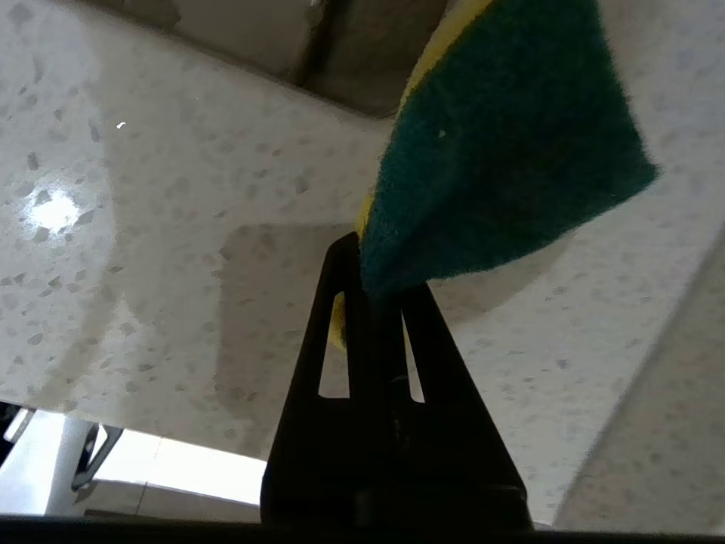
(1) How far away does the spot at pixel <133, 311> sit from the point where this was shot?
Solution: 12.2 centimeters.
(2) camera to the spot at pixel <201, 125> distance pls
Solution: 11.5 centimeters.
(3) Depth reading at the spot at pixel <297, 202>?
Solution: 12.5 centimeters.
